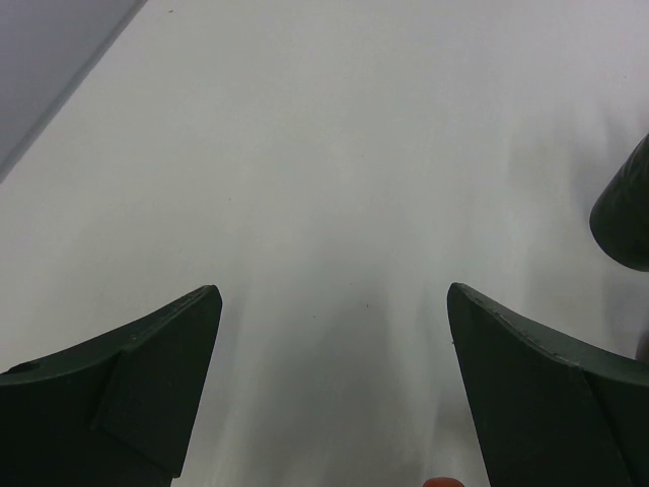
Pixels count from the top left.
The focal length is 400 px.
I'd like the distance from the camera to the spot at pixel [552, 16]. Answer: approx. 30.4 centimetres
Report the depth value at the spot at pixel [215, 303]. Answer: approx. 14.4 centimetres
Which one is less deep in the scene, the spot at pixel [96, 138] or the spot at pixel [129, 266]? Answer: the spot at pixel [129, 266]
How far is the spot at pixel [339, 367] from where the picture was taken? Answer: approx. 18.6 centimetres
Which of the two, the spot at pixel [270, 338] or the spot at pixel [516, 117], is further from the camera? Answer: the spot at pixel [516, 117]
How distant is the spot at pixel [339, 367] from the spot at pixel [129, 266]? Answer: approx. 12.2 centimetres
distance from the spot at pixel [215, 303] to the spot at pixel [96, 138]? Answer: approx. 17.2 centimetres
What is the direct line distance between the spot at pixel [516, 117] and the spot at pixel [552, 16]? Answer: approx. 11.6 centimetres
